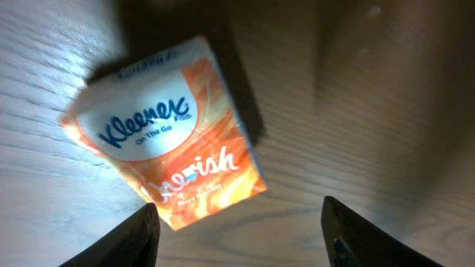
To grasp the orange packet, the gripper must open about 5 cm.
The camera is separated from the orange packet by 8 cm.
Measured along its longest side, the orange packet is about 7 cm.
